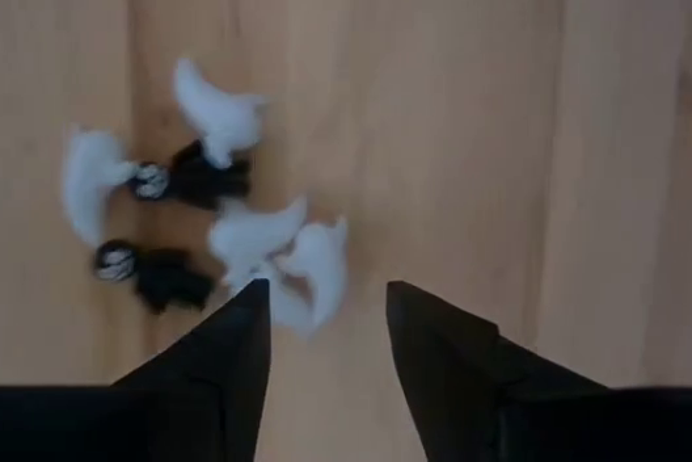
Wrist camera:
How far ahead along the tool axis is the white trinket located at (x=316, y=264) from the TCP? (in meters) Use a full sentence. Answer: The along-axis distance from the fingertips to the white trinket located at (x=316, y=264) works out to 0.025 metres.
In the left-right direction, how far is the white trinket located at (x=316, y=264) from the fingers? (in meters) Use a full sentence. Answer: The left/right displacement of the white trinket located at (x=316, y=264) relative to the tool tip is 0.005 metres to the left.
